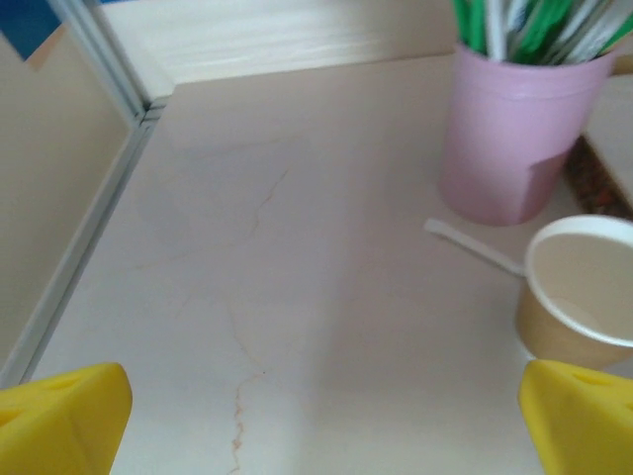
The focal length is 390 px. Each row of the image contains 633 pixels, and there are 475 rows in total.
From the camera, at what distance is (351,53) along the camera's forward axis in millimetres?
566

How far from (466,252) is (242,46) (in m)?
0.436

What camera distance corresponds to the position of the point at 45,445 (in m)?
0.068

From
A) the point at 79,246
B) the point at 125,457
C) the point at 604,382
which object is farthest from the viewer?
the point at 79,246

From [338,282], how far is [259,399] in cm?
11.8

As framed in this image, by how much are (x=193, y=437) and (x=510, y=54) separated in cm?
36.0

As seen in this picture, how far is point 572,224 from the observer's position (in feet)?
0.823

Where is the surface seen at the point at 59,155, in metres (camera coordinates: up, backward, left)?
(0.102, -0.485, 0.324)

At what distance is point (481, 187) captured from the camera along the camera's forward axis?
33.9 centimetres

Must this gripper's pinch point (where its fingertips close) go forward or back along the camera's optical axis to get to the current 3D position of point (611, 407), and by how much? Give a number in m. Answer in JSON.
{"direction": "back", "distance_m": 0.026}

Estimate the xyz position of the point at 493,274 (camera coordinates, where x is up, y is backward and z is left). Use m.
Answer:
(-0.032, -0.334, -0.152)

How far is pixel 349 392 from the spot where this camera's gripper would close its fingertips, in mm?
216

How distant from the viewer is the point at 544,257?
26.3cm

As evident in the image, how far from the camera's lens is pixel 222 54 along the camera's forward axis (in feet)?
1.891

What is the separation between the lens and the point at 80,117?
0.523m

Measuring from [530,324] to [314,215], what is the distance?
0.732 ft

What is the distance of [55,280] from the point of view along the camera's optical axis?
0.449 metres

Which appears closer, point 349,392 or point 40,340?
point 349,392

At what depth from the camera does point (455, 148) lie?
338mm

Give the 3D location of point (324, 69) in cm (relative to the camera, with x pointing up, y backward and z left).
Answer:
(24.9, -57.7, -1.2)

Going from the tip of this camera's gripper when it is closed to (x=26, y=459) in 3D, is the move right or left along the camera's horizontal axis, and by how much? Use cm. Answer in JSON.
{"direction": "left", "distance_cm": 5.0}

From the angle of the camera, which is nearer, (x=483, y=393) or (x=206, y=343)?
(x=483, y=393)

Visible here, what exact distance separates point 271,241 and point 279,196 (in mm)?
63

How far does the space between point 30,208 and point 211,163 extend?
209 millimetres

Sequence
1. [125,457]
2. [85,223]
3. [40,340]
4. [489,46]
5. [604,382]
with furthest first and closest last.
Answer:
[85,223] → [40,340] → [125,457] → [489,46] → [604,382]

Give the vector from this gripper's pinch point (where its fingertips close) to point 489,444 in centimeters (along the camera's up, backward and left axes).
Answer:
(-10.4, -16.5, -11.4)
